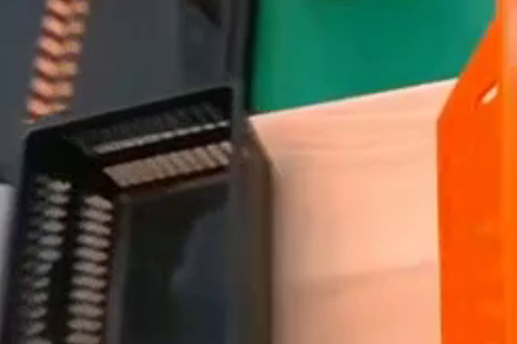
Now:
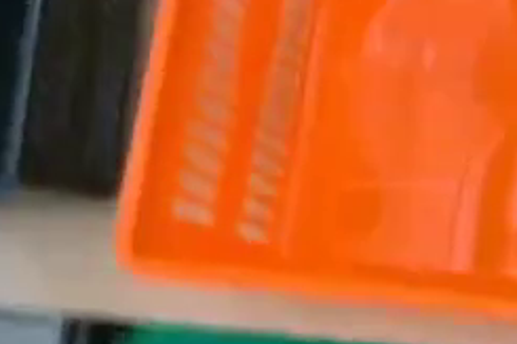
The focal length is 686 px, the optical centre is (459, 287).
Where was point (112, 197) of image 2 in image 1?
out of view
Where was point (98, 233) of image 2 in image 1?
out of view
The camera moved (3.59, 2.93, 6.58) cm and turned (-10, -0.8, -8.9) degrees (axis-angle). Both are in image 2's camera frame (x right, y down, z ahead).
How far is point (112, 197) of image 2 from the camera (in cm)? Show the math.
In image 1: out of view, so can't triangulate
Depth: about 23.2 cm
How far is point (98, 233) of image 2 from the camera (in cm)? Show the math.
In image 1: out of view, so can't triangulate
Depth: about 23.2 cm
